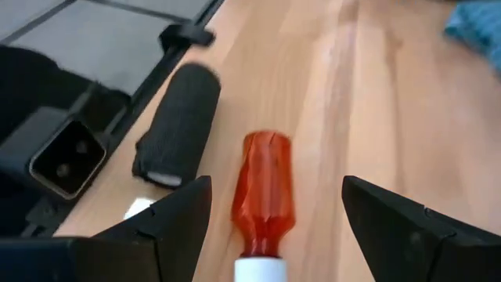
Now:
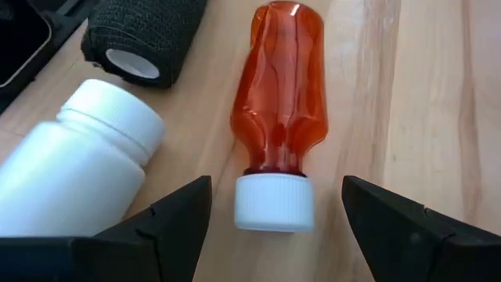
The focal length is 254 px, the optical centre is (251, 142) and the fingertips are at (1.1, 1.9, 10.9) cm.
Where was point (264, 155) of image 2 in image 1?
[252, 244]
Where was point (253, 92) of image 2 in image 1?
[244, 202]
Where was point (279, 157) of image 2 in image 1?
[262, 245]
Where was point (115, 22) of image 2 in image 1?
[156, 155]
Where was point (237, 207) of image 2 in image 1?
[236, 281]
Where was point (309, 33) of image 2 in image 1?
[280, 154]
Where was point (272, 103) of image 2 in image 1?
[257, 208]
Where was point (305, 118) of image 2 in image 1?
[279, 217]
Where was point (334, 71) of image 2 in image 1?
[302, 167]
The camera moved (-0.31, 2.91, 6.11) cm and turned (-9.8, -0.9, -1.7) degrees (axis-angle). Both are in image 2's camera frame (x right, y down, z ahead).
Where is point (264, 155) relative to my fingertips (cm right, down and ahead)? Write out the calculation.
In image 1: (252, 244)
Lens distortion: small
Without the rotation = (252, 244) rotated by (9.8, 0.9, 1.7) degrees = (254, 196)
Parallax in y = 196 - 155 = 41 px
Pixels from centre = 196 - 142 = 54 px
Depth = (focal length * move down - pixels from centre * move ahead) / parallax = (254 * 2.91 - 54 * 6.11) / 41 = (739.14 - 329.94) / 41 = 409.2 / 41 = 10.0 cm
Right of the camera = (x - centre x) * depth / focal length = (264 - 251) * 10.0 / 254 = 0.5 cm
Down from the camera = (y - centre y) * depth / focal length = (155 - 142) * 10.0 / 254 = 0.5 cm
From the fingertips = (right, down, depth) - fingertips = (0.5, 0.5, 10.0) - (1.1, 1.9, 10.9) = (-0.6, -1.4, -0.9) cm
Is that point where the fingertips would close? maybe
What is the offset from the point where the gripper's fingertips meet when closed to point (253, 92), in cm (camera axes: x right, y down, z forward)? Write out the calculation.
In image 1: (244, 202)
Lens distortion: small
Without the rotation = (244, 202) rotated by (9.8, 0.9, 1.7) degrees = (247, 157)
Parallax in y = 157 - 92 = 65 px
Pixels from centre = 157 - 142 = 15 px
Depth = (focal length * move down - pixels from centre * move ahead) / parallax = (254 * 2.91 - 15 * 6.11) / 65 = (739.14 - 91.65) / 65 = 647.49 / 65 = 10.0 cm
Right of the camera = (x - centre x) * depth / focal length = (253 - 251) * 10.0 / 254 = 0.1 cm
Down from the camera = (y - centre y) * depth / focal length = (92 - 142) * 10.0 / 254 = -2.0 cm
From the fingertips = (right, down, depth) - fingertips = (0.1, -2.0, 10.0) - (1.1, 1.9, 10.9) = (-1.0, -3.9, -0.9) cm
Is that point where the fingertips would close? no
